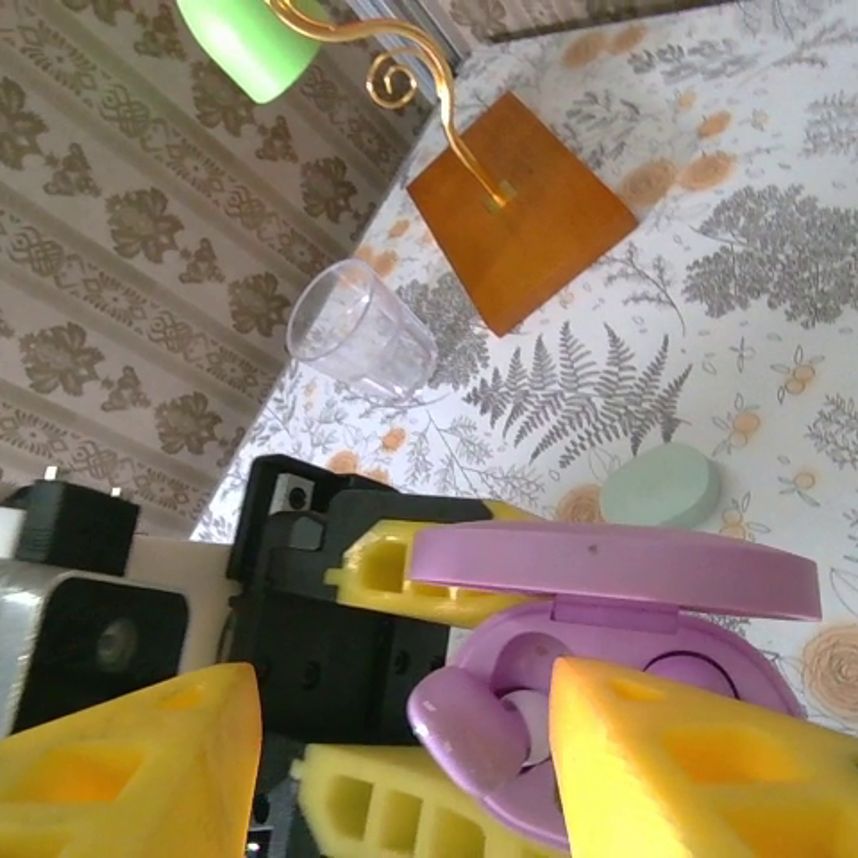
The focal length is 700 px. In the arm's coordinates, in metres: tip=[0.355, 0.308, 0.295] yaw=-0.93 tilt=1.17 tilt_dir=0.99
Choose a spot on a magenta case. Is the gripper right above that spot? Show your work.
Magenta case: pixel (619, 581)
Going straight down, the gripper lands at: (532, 733)
Gap right in the image ≈ 0.030 m
Gap up in the image ≈ 0.010 m
Image right, in the arm's axes = (cos(yaw), sin(yaw)) = (cos(-0.93), sin(-0.93)) = (0.598, -0.802)
Image up, in the arm's axes = (-sin(yaw), cos(yaw)) = (0.802, 0.598)
Move = gap right × image right + gap up × image up = 0.030 × (0.598, -0.802) + 0.010 × (0.802, 0.598) = (0.026, -0.018) m
Target = tip + move = (0.355, 0.308) + (0.026, -0.018) = (0.381, 0.290) m
Distance to move = √(0.026² + (-0.018)²) = 0.032 m
Lined up (within 0.02 m)? 0.032 ≥ 0.02, so no
